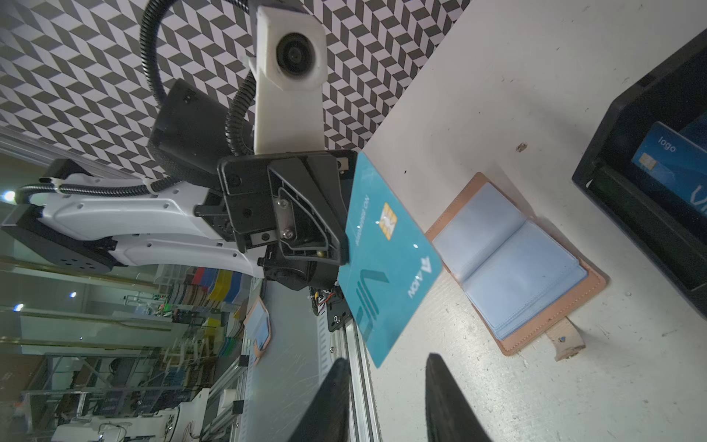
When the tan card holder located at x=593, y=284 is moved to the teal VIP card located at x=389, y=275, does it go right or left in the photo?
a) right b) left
b) left
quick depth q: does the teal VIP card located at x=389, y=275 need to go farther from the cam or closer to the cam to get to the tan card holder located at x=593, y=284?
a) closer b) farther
b) farther
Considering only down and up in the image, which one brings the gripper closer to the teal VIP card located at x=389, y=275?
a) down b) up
b) up
